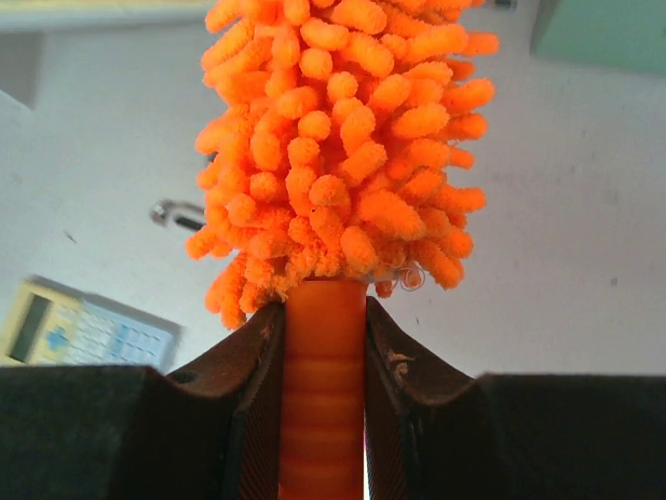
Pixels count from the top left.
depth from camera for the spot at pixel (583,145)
370 millimetres

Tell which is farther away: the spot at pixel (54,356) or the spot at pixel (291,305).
the spot at pixel (54,356)

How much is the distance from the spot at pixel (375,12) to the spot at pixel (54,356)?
401 millimetres

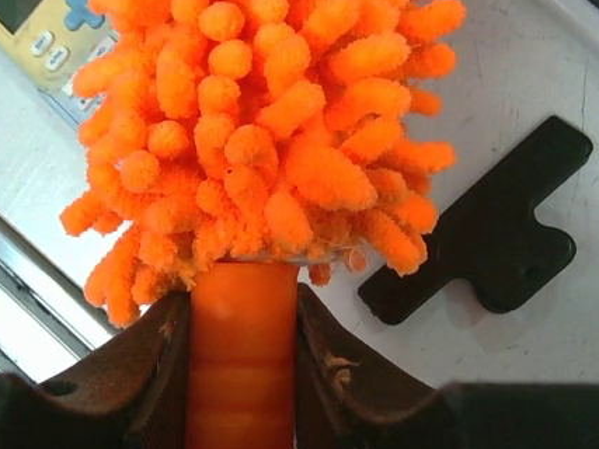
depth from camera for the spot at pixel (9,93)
244 millimetres

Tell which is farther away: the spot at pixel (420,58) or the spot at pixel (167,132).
the spot at pixel (420,58)

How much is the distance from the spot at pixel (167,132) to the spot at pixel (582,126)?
175 millimetres

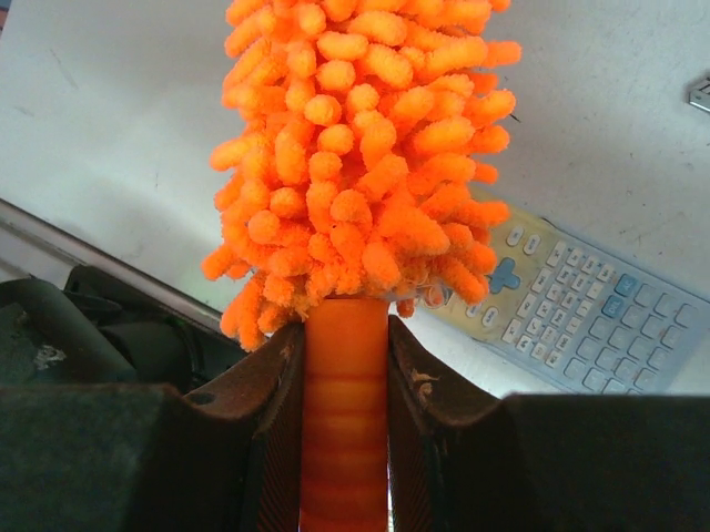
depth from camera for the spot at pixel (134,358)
246 millimetres

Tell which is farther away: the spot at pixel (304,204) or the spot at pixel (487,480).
the spot at pixel (304,204)

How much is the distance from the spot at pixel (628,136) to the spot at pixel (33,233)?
428 millimetres

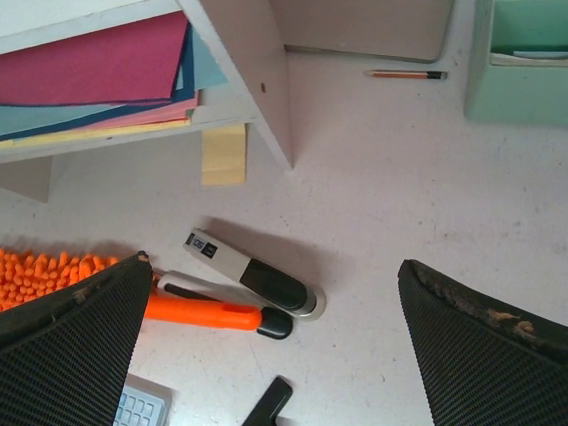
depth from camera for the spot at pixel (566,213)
355 millimetres

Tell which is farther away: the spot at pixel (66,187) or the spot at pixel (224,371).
the spot at pixel (66,187)

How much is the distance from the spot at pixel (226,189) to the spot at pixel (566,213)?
330 millimetres

